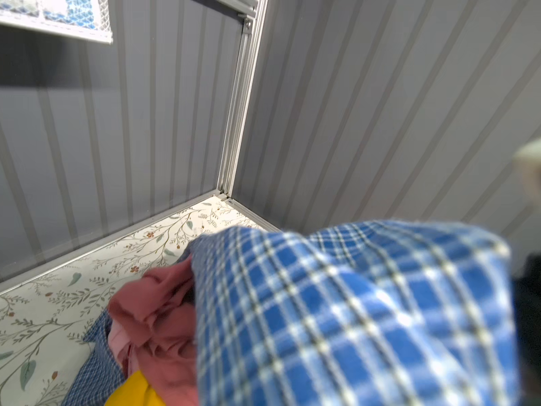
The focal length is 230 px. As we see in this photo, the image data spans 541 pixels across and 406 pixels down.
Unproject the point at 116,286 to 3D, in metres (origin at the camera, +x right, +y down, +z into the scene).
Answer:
(-0.269, 0.136, 0.374)

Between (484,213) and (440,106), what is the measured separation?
203 mm

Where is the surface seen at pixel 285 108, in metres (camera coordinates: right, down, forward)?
(0.036, -0.223, 0.579)

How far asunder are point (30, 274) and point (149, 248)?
186 millimetres

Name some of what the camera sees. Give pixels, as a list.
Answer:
- dusty-rose garment [159, 316]

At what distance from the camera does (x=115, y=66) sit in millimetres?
349

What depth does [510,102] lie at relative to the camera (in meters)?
0.389

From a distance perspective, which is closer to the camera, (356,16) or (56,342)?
(56,342)

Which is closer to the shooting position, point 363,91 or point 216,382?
point 216,382

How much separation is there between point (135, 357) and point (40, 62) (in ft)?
1.192

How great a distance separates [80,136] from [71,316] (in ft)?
0.868

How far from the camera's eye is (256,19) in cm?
52.5

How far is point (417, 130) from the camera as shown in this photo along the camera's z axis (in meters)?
0.458

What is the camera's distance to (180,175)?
581 mm

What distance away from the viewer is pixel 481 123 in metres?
0.412

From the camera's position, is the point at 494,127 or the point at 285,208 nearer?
the point at 494,127

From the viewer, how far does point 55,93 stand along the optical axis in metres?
0.300

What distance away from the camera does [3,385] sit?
9.59 inches
